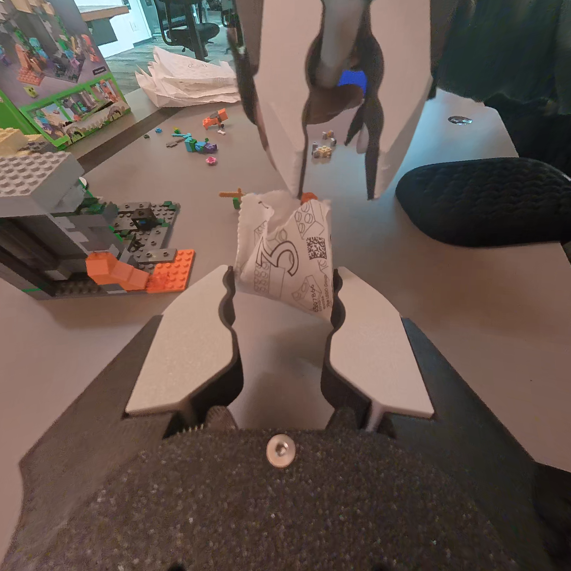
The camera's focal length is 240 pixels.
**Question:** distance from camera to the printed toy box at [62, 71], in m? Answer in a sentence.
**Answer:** The printed toy box at [62, 71] is at a depth of 0.37 m.

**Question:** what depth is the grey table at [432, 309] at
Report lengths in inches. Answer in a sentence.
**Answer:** The depth of the grey table at [432, 309] is 7 in.

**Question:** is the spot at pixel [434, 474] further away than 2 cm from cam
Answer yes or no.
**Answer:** yes

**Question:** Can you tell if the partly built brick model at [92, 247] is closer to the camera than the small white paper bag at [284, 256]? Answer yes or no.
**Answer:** no

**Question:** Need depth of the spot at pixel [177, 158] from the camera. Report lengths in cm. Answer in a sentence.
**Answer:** From the lens, the spot at pixel [177, 158] is about 36 cm away.

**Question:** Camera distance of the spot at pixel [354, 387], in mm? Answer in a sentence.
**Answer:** The camera sees the spot at pixel [354, 387] at a depth of 65 mm.

